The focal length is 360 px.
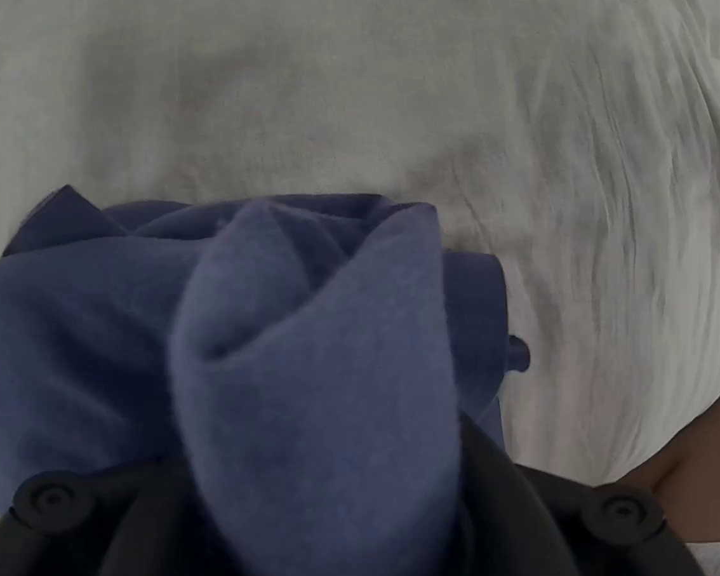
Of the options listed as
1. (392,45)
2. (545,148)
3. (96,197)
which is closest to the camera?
(96,197)

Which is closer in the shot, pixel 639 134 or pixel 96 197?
pixel 96 197

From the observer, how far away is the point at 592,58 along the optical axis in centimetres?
16.4

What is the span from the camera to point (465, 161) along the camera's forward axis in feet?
0.49

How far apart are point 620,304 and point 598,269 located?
0.03 meters

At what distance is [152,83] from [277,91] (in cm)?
5.5

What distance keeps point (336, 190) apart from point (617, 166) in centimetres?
17.1

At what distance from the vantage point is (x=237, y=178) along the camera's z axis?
12.8 cm

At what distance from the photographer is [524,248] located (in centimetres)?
16.0

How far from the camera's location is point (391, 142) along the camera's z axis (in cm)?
14.0

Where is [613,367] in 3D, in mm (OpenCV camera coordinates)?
(152, 55, 184)

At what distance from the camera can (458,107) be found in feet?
0.48

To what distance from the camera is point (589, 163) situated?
166mm

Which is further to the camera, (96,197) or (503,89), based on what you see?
(503,89)

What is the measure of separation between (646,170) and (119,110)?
11.76 inches

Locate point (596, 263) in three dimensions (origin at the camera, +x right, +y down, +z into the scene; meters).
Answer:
(0.131, -0.008, 0.173)

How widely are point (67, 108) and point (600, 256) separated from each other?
0.909ft

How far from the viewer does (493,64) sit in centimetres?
14.8

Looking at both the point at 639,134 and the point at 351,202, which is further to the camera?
the point at 639,134

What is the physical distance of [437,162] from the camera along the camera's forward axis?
5.72 inches

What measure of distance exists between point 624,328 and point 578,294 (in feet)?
0.17

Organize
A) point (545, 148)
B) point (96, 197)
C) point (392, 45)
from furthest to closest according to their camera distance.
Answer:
point (545, 148) → point (392, 45) → point (96, 197)

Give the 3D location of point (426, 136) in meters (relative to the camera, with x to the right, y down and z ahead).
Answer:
(0.029, -0.064, 0.143)
